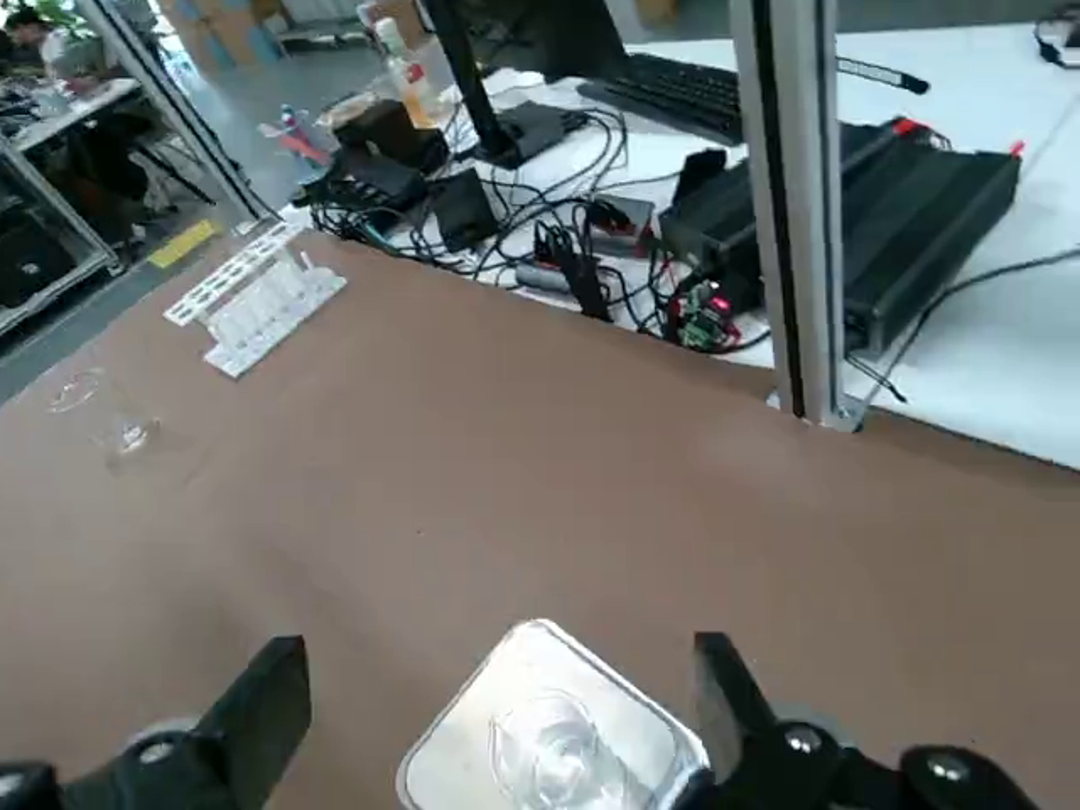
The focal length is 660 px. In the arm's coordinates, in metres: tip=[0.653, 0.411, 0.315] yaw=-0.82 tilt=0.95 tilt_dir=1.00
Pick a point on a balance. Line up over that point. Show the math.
Balance: pixel (648, 741)
Going straight down, the gripper lands: below the picture
Error right in the picture ≈ -0.020 m
Error up in the picture ≈ 0.064 m
Picture right, in the arm's axes = (cos(yaw), sin(yaw)) = (cos(-0.82), sin(-0.82)) = (0.682, -0.731)
Picture up, in the arm's axes = (-sin(yaw), cos(yaw)) = (0.731, 0.682)
Move = error right · picture right + error up · picture up = -0.020 · (0.682, -0.731) + 0.064 · (0.731, 0.682) = (0.033, 0.058) m
New position = tip + move = (0.653, 0.411) + (0.033, 0.058) = (0.686, 0.469) m
Distance to move = √(0.033² + 0.058²) = 0.067 m
Lined up before the move (within 0.02 m)? 0.067 ≥ 0.02, so no
